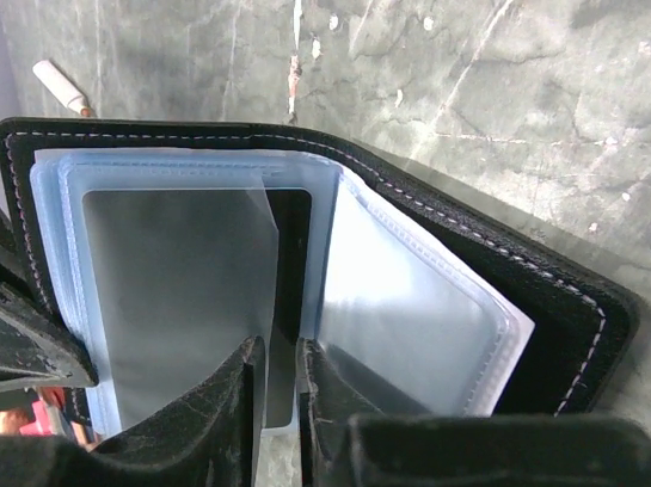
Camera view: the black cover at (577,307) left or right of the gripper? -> Right
